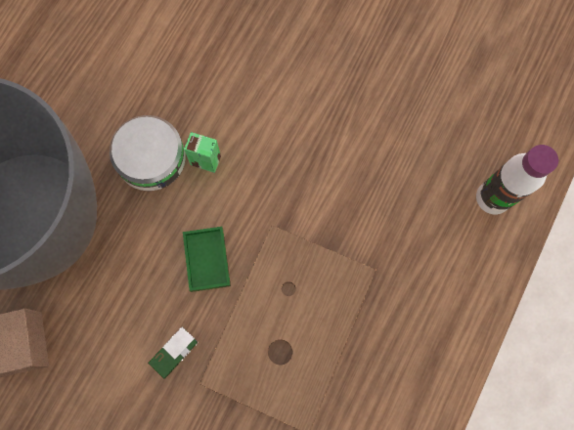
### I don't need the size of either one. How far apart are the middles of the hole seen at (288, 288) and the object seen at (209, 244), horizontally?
10 cm.

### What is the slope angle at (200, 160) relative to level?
90°.

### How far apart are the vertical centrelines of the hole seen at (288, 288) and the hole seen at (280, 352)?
7 cm.

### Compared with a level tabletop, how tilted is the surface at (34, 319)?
90°.

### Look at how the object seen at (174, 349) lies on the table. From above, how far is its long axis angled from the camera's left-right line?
48°.

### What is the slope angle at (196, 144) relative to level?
0°.

